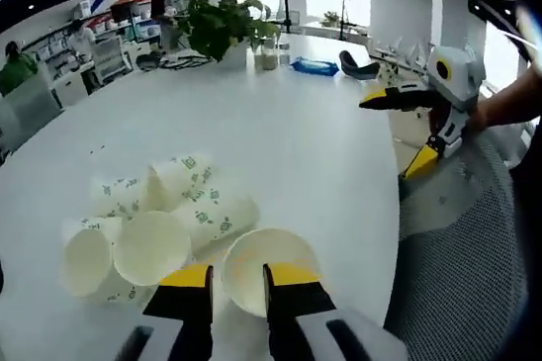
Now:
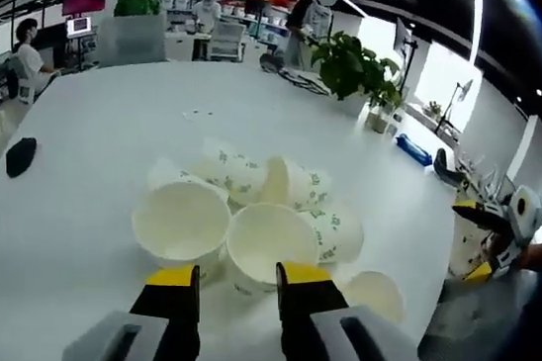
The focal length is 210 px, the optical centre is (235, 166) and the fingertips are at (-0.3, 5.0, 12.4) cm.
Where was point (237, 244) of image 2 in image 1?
[126, 263]
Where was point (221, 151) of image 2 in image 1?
[103, 186]
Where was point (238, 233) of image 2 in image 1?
[124, 254]
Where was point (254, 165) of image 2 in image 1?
[134, 181]
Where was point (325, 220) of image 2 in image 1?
[206, 198]
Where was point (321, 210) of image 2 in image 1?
[200, 190]
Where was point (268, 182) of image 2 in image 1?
[148, 190]
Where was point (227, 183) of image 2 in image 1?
[122, 208]
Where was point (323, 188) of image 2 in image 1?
[203, 165]
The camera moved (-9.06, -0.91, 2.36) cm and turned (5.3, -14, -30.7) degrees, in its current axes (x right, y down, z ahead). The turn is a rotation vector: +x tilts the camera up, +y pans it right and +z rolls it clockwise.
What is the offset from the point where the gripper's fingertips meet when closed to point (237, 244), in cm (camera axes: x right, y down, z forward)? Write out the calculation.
In image 1: (126, 263)
Lens distortion: too large to triangulate
Depth by eye ≈ 14.8 cm
Right of the camera ≈ 0.2 cm
Down from the camera ≈ 5.8 cm
From the fingertips = (right, down, depth) − fingertips = (0.2, 5.8, 14.8) − (-0.3, 5.0, 12.4) = (0.5, 0.8, 2.4) cm
Is that point where the fingertips would close? no
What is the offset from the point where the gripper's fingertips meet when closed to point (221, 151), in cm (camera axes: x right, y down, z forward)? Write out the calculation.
In image 1: (103, 186)
Lens distortion: too large to triangulate
Depth by eye ≈ 24.8 cm
Right of the camera = (x − centre x) × depth ÷ focal length = (221 − 235) × 24.8 ÷ 210 = -1.7 cm
Down from the camera = (y − centre y) × depth ÷ focal length = (151 − 166) × 24.8 ÷ 210 = -1.8 cm
From the fingertips = (right, down, depth) − fingertips = (-1.7, -1.8, 24.8) − (-0.3, 5.0, 12.4) = (-1.4, -6.8, 12.4) cm
Is that point where the fingertips would close? no
